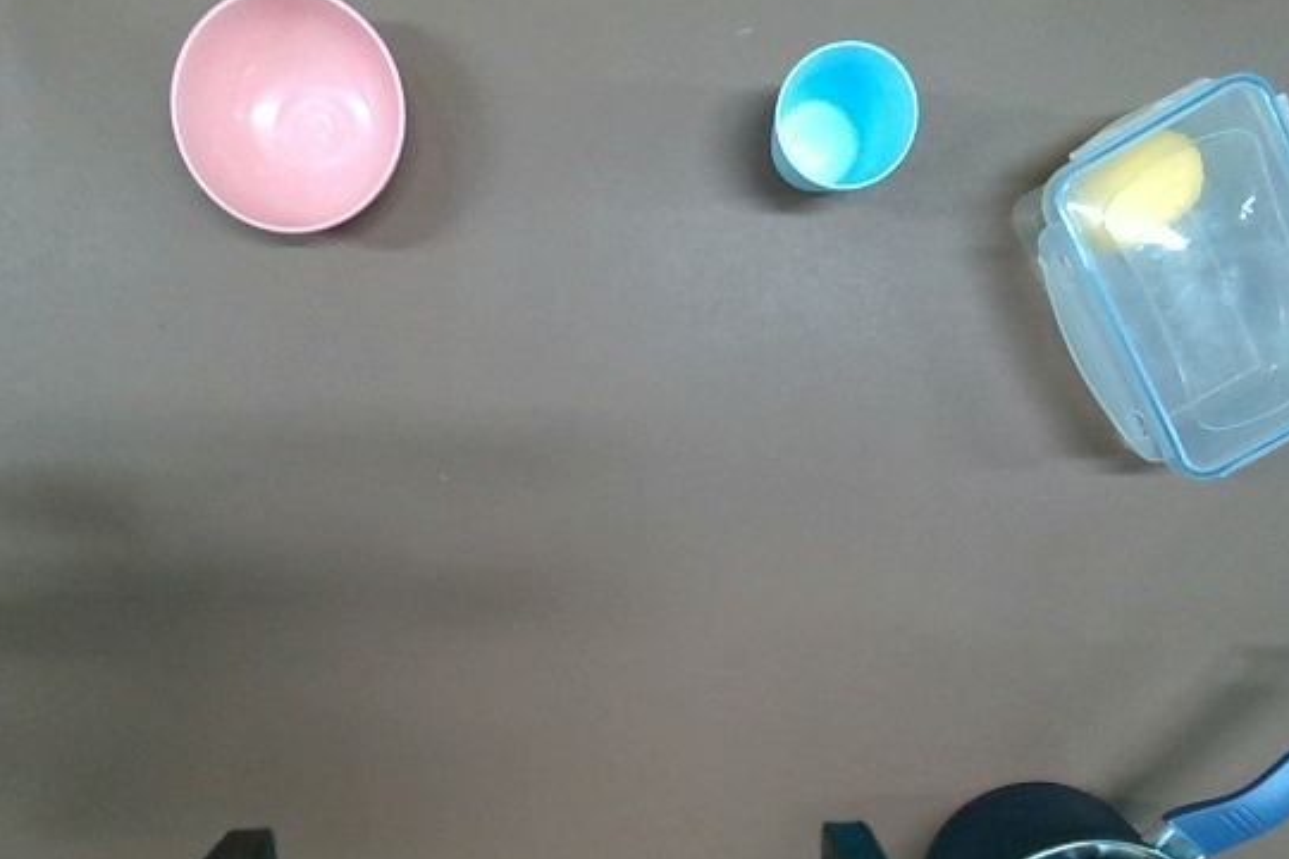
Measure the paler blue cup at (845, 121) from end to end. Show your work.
True size ≈ 8.6 cm
Edge pixels: (845, 41), (845, 189)
Size in pixels = 189 - 41 = 148 px
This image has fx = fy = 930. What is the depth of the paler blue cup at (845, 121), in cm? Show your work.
Depth = focal length * true size / size in pixels = 930 * 8.6 / 148 = 54.0 cm
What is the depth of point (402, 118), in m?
0.525
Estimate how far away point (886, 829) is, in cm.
65.4
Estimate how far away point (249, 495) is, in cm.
61.3
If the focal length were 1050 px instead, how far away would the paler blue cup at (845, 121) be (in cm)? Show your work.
Depth = focal length * true size / size in pixels = 1050 * 8.6 / 148 = 61.0 cm
